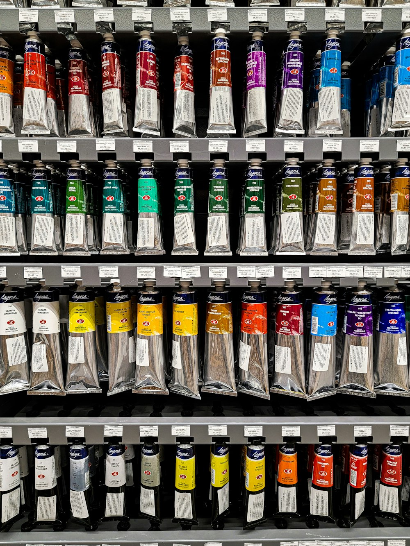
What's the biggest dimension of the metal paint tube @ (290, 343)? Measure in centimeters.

~17 cm

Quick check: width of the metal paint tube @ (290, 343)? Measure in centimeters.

~4 cm

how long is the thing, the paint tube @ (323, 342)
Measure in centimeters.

~18 cm

